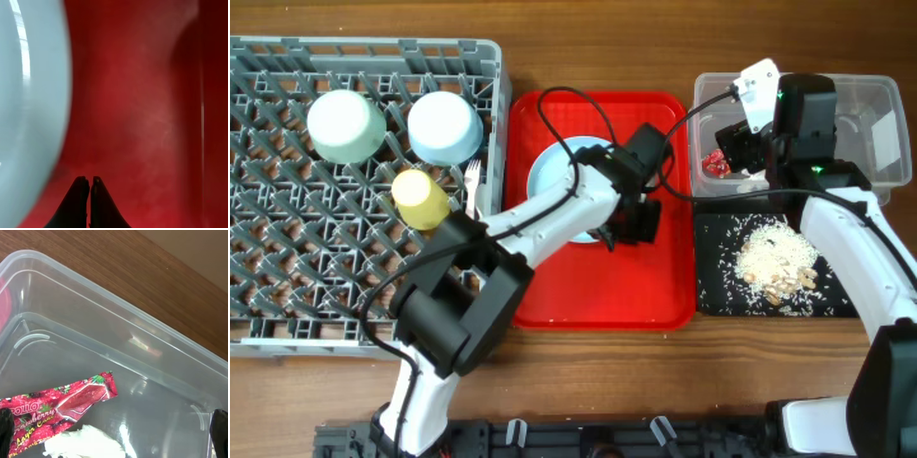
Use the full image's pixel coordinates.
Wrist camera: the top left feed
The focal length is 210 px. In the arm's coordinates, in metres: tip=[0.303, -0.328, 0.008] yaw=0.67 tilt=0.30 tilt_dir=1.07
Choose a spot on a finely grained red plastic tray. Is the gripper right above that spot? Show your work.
Finely grained red plastic tray: at (141, 108)
Going straight down, the gripper lands at: (80, 168)
Error right in the picture ≈ 0.033 m
Error up in the picture ≈ 0.032 m
Picture right, in the arm's axes = (cos(yaw), sin(yaw)) = (cos(0.67), sin(0.67)) = (0.784, 0.621)
Picture up, in the arm's axes = (-sin(yaw), cos(yaw)) = (-0.621, 0.784)
Move = error right * picture right + error up * picture up = 0.033 * (0.784, 0.621) + 0.032 * (-0.621, 0.784) = (0.006, 0.046) m
Goal = tip + move = (0.303, -0.328) + (0.006, 0.046) = (0.309, -0.282) m
Distance to move = sqrt(0.006^2 + 0.046^2) = 0.046 m
Lined up (within 0.02 m)? 0.046 >= 0.02, so no
